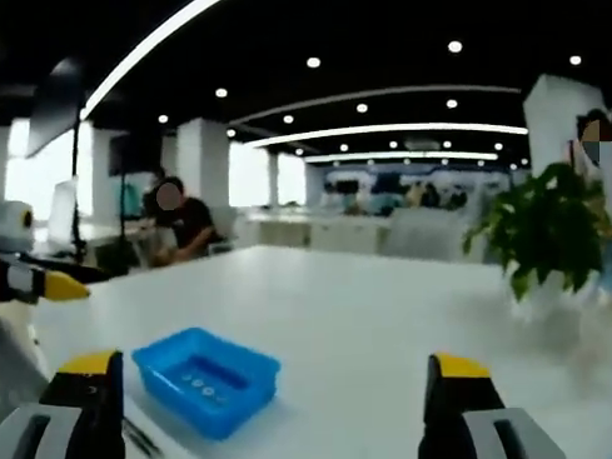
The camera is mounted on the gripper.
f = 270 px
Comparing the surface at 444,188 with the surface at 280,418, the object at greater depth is the surface at 444,188.
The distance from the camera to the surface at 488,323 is 45.2 cm.
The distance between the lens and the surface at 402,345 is 41.9 cm.
